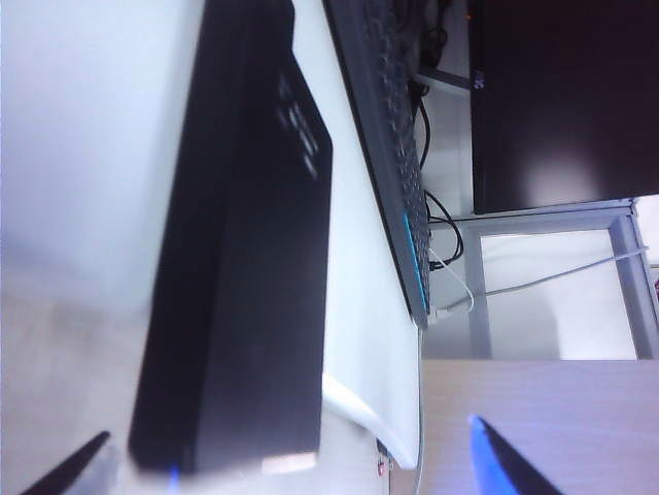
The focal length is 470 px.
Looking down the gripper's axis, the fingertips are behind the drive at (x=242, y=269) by one inch.
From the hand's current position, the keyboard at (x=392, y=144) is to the right.
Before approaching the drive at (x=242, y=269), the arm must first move zero inches left and one inch up.
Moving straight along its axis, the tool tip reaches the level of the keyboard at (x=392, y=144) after ten inches.
